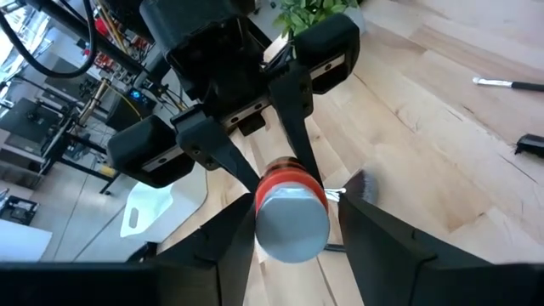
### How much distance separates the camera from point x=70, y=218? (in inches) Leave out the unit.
197.6

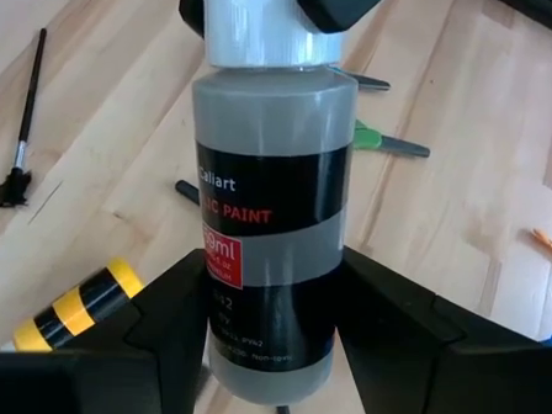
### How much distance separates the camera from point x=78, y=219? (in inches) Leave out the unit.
10.7

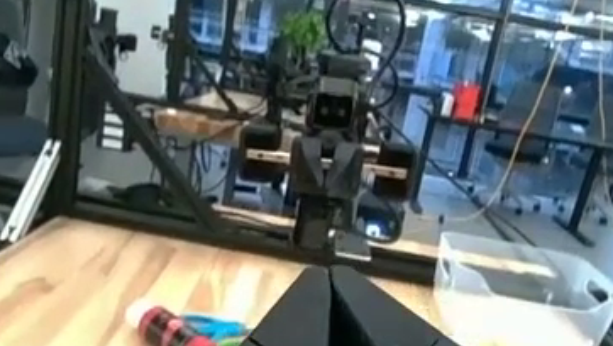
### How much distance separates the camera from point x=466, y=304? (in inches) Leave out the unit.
24.8

